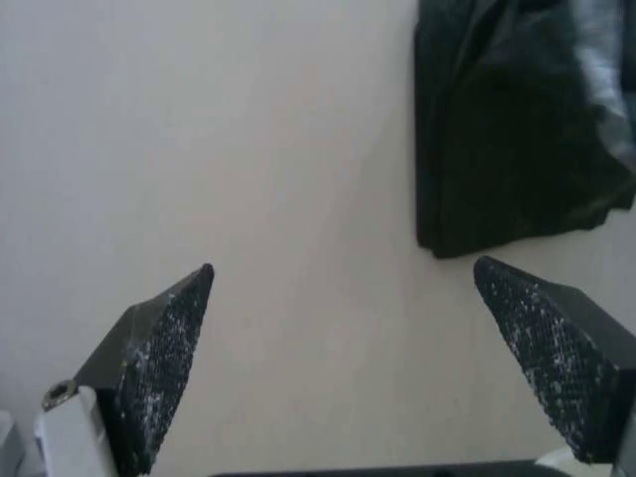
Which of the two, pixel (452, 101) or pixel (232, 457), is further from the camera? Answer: Pixel (232, 457).
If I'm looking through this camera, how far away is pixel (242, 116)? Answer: 47.0 centimeters.
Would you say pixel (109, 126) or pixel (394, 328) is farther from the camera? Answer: Pixel (394, 328).
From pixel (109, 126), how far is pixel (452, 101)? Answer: 48.5 centimeters.
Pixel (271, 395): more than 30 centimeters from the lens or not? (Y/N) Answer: Y.
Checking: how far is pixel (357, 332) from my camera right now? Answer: 57.2 centimeters.
